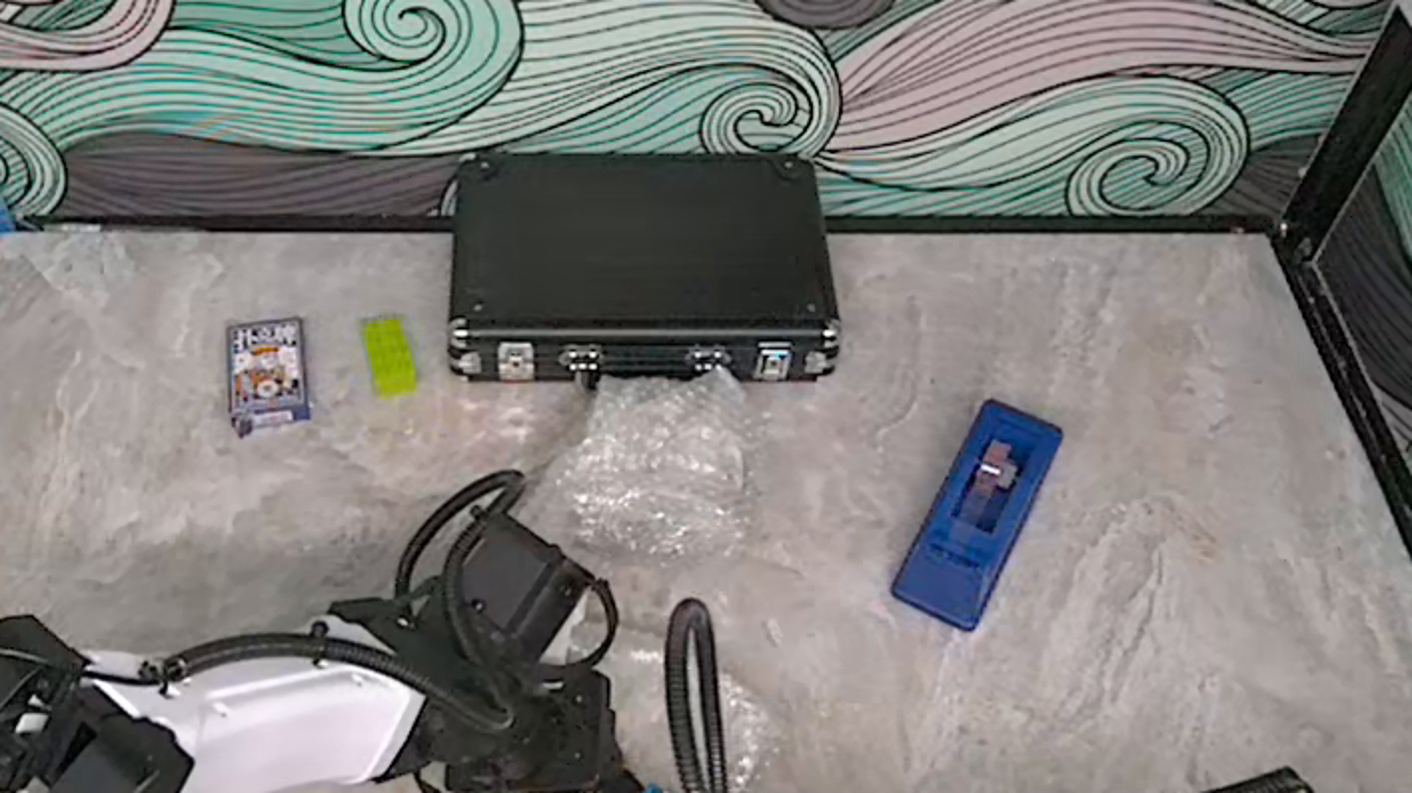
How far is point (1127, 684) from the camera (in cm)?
96.8
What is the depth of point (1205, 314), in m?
1.181
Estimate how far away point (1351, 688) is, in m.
0.968
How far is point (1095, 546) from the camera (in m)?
1.038
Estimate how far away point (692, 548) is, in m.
0.969
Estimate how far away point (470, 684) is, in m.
0.687
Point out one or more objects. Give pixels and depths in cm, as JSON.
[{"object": "black hard case", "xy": [594, 266], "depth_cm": 114.6}, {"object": "blue playing cards box", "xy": [266, 362], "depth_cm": 112.0}, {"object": "blue tape dispenser", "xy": [993, 486], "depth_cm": 99.8}, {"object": "green toy brick", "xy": [392, 352], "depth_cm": 113.9}]
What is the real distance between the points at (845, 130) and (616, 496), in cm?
42.7
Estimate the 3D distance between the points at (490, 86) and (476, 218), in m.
0.108
